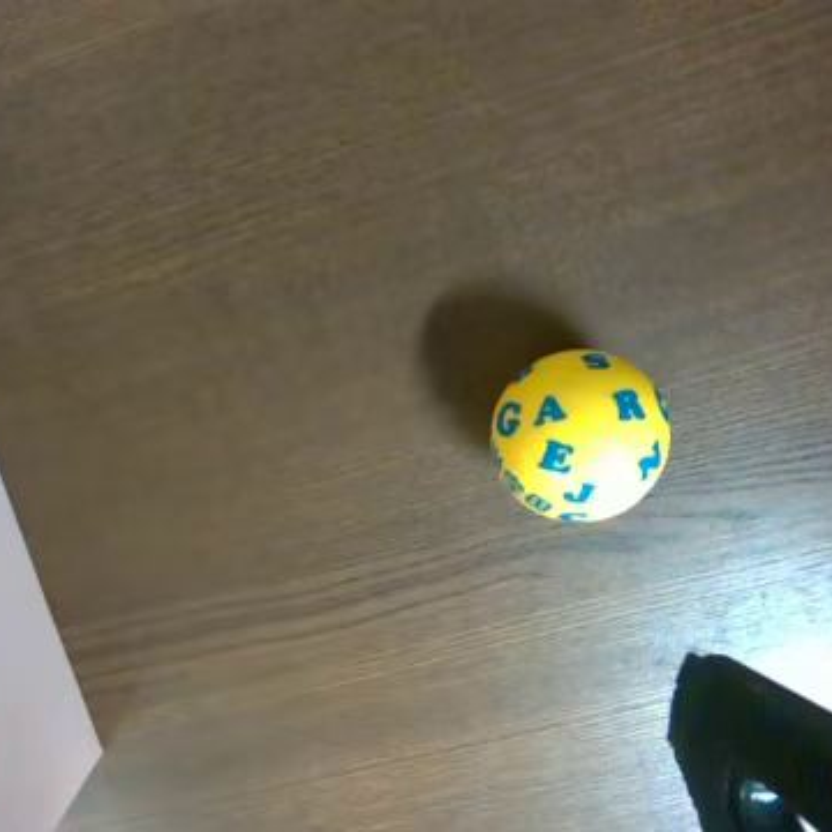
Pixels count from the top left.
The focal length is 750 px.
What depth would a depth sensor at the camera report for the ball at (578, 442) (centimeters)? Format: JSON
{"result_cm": 26.1}
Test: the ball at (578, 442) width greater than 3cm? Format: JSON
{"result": true}
